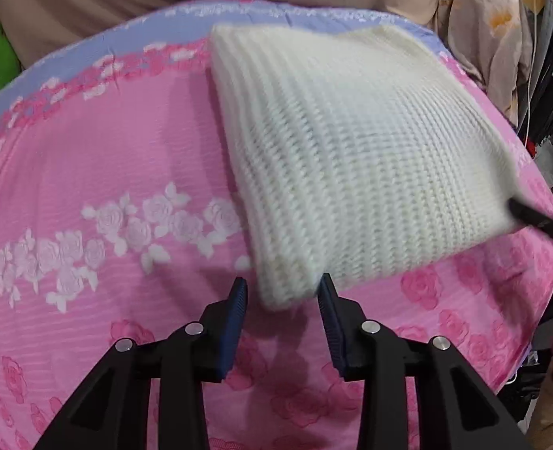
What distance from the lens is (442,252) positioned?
0.120 m

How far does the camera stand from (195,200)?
0.501 feet

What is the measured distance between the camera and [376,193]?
0.377ft

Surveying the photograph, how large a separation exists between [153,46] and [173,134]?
23.6 cm

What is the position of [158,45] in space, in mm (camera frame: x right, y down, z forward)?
(-180, -268, 260)

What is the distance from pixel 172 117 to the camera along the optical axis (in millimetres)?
187

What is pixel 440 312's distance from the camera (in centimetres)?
13.7

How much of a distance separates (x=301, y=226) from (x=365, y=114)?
7.2 centimetres

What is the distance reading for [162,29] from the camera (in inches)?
10.87

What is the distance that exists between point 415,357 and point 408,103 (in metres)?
0.145

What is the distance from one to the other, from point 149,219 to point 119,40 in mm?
382

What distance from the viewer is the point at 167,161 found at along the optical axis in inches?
6.50

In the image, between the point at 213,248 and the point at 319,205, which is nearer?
the point at 319,205

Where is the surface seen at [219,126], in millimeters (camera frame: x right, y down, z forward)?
(-48, -82, 187)

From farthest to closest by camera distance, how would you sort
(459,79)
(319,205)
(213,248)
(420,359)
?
(459,79) > (213,248) > (319,205) > (420,359)

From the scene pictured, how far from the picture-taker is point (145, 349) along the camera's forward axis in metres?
0.068

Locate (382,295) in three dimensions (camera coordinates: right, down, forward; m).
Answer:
(0.067, 0.045, 0.139)

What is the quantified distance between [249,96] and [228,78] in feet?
0.100

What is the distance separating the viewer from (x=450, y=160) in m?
0.121

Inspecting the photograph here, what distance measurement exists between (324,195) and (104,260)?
138 mm

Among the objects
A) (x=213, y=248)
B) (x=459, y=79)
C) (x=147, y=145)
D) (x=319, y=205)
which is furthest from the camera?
(x=459, y=79)

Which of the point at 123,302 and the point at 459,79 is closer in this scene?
the point at 123,302

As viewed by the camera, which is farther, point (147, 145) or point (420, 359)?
point (147, 145)
